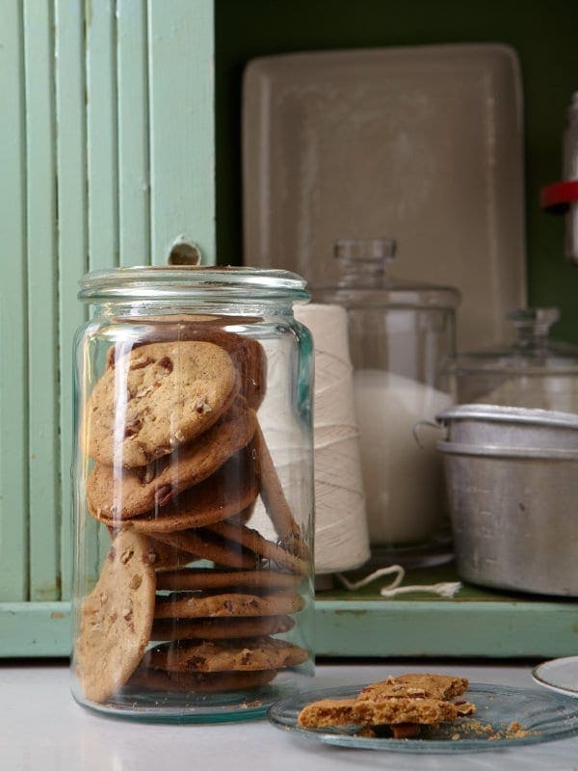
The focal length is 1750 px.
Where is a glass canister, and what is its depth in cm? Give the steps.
Location: (192, 494)
Edge pixels: (188, 718), (196, 267)
Size in the image = √((196 - 188)² + (718 - 267)²) = 451 px
Physical size ≈ 22.9 cm
Distance = focal length × physical size / size in the image = 1750 × 22.9 / 451 = 88.9 cm
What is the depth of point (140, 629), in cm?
87.0
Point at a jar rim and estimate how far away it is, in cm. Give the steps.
Location: (192, 282)
Edge pixels: (80, 282), (305, 282)
Size in the image = 305 - 80 = 225 px
Physical size ≈ 11.5 cm
Distance = focal length × physical size / size in the image = 1750 × 11.5 / 225 = 89.4 cm
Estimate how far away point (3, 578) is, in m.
1.007
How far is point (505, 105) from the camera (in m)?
1.247
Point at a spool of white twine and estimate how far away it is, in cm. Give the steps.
Location: (335, 444)
Edge pixels: (326, 305), (343, 570)
Size in the image = √((343 - 326)² + (570 - 305)²) = 266 px
Physical size ≈ 15.9 cm
Distance = focal length × physical size / size in the image = 1750 × 15.9 / 266 = 104.6 cm
